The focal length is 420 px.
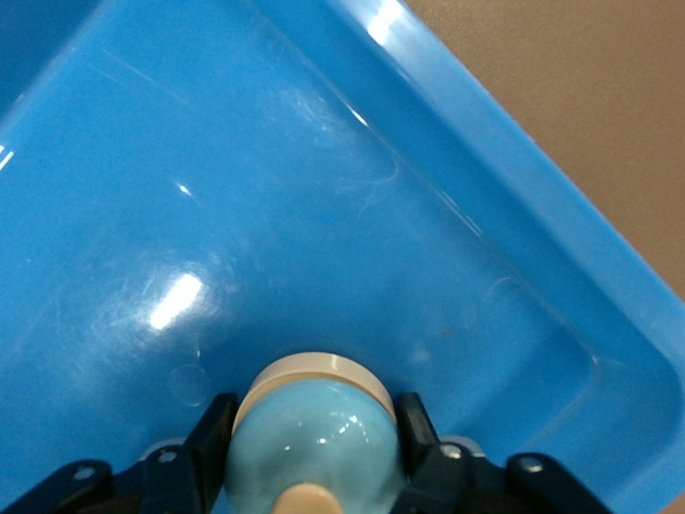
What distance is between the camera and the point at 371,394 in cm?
13.4

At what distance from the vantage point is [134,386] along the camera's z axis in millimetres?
153

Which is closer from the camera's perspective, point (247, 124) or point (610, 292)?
point (610, 292)

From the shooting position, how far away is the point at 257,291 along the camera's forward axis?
5.86 inches

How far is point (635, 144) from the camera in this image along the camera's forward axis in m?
0.144

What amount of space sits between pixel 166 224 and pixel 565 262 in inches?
5.15

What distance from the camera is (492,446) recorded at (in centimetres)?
15.8

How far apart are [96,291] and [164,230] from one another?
1.33 inches

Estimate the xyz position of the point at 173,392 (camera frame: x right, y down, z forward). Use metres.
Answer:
(-0.064, 0.050, 0.154)

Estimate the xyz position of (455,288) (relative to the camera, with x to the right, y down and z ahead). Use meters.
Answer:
(0.040, 0.011, 0.148)

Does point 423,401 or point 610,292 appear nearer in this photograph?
point 610,292

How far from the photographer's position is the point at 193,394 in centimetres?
15.4

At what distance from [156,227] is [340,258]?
2.59 inches

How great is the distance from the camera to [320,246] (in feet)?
0.481

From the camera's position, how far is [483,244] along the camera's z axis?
146mm

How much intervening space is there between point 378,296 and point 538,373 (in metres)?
0.067

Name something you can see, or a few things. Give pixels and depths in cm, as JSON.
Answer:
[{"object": "light blue bell", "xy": [315, 434], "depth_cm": 11.8}]
